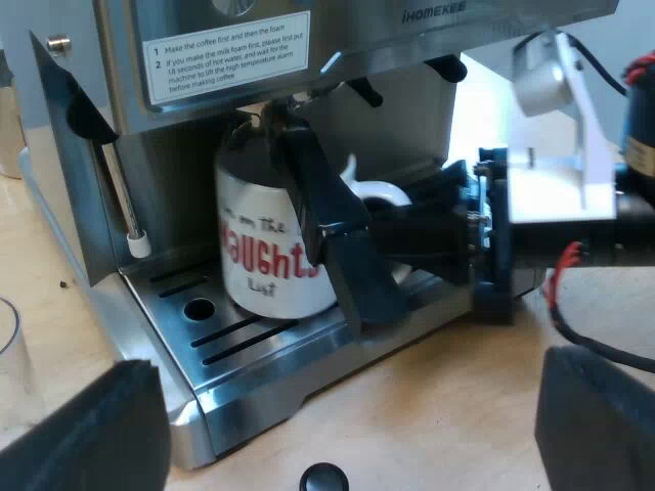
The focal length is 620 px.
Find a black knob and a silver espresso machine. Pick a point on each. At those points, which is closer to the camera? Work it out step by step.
Black knob: at (323, 476), depth ≈ 30.8 cm
Silver espresso machine: at (133, 86), depth ≈ 22.0 cm
Depths: 22.0 < 30.8
Closer: silver espresso machine
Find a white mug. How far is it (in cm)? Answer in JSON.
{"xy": [269, 278], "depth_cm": 36.9}
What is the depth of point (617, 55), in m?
1.360
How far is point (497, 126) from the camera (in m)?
0.710
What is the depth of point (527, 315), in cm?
49.6
